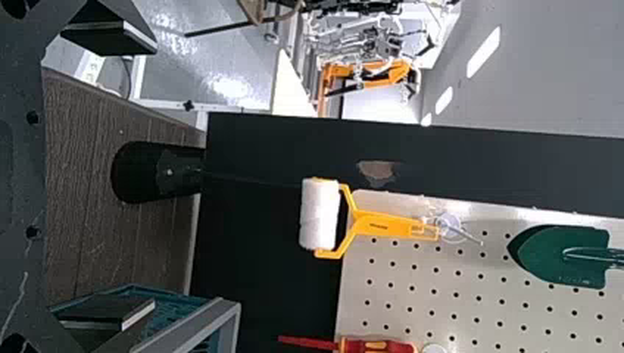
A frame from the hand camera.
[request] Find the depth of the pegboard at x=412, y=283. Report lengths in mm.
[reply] 438 millimeters
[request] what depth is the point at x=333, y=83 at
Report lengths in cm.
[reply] 560.1 centimeters
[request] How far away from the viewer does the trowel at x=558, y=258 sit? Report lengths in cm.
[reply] 32.7 centimeters
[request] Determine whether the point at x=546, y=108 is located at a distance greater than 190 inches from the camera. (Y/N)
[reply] N
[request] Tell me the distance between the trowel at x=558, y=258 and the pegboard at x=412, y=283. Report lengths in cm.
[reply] 17.3 centimeters
